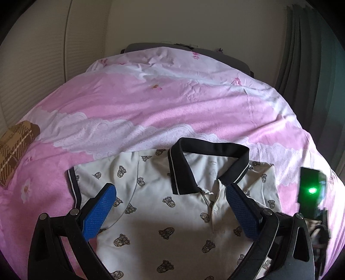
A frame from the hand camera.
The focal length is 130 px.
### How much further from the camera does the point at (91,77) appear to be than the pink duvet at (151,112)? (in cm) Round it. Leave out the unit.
13

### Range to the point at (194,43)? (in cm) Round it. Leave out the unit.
145

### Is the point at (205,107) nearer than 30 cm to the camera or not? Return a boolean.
False

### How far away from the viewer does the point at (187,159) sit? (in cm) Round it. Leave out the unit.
26

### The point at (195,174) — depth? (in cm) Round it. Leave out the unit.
25

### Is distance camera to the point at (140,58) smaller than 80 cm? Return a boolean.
True

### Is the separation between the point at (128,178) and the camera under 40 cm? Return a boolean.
True

